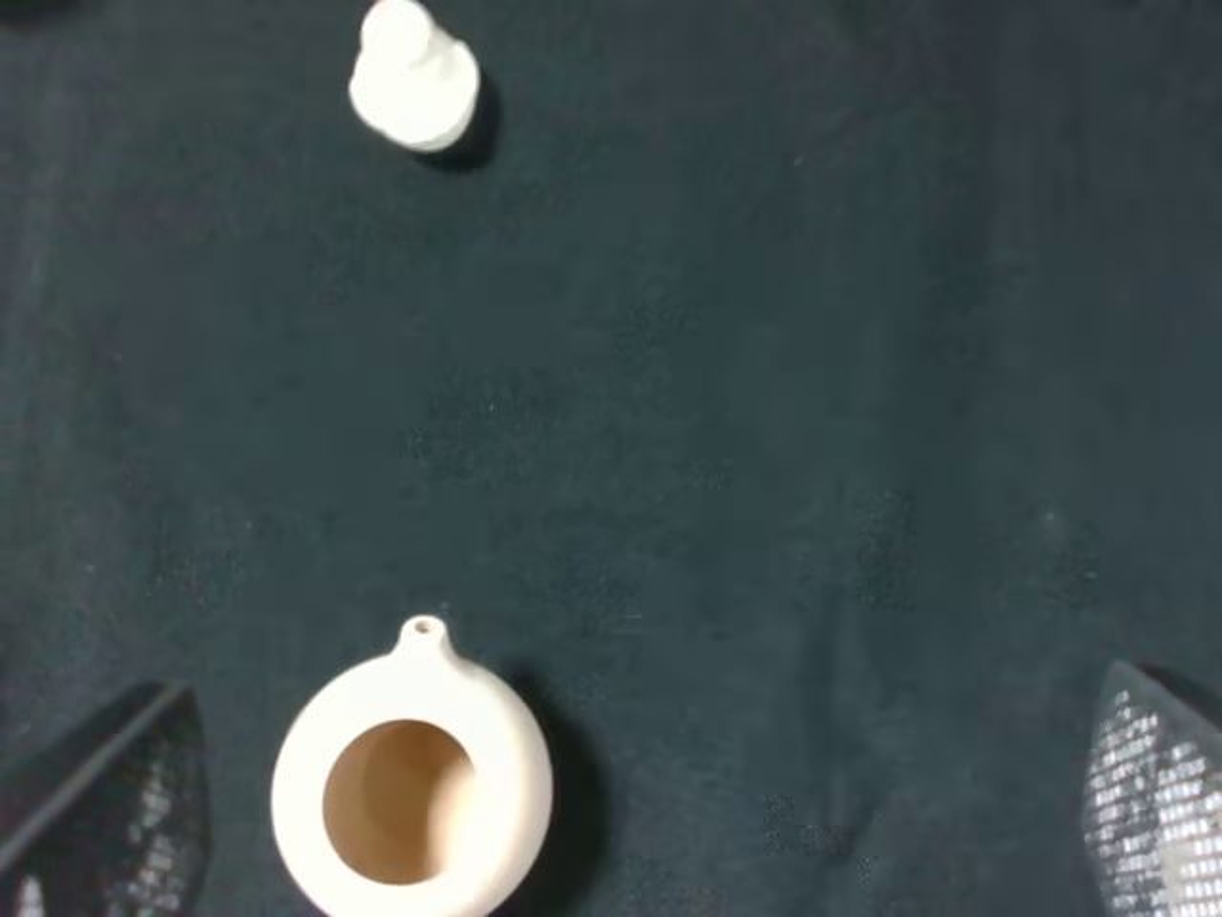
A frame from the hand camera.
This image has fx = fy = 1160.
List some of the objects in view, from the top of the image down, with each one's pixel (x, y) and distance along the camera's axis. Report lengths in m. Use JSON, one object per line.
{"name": "white teapot lid", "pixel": [415, 85], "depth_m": 0.429}
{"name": "white teapot", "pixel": [417, 782], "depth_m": 0.394}

